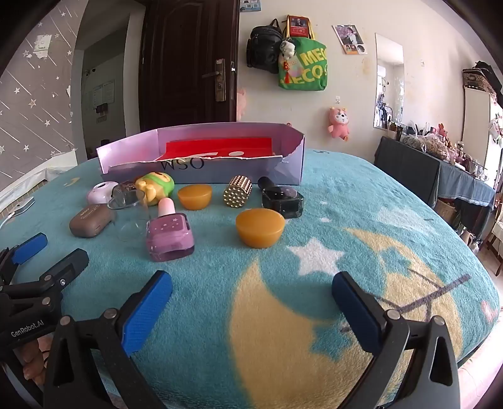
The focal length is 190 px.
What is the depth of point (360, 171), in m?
0.327
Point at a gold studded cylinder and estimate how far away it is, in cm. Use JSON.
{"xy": [236, 193], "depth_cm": 18.5}
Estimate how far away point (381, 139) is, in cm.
114.5
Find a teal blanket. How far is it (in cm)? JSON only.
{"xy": [250, 330], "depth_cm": 8.4}
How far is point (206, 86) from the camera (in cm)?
86.8
